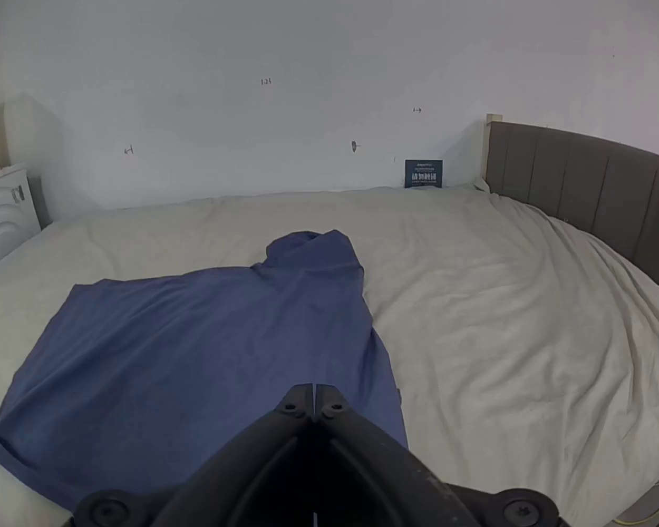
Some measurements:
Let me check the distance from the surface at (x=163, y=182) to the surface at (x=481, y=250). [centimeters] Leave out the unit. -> 121.9
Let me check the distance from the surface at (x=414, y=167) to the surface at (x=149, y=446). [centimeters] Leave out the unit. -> 126.5
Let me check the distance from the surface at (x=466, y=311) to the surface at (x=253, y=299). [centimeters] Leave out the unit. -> 35.0
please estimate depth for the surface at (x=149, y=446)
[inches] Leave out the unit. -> 9.8
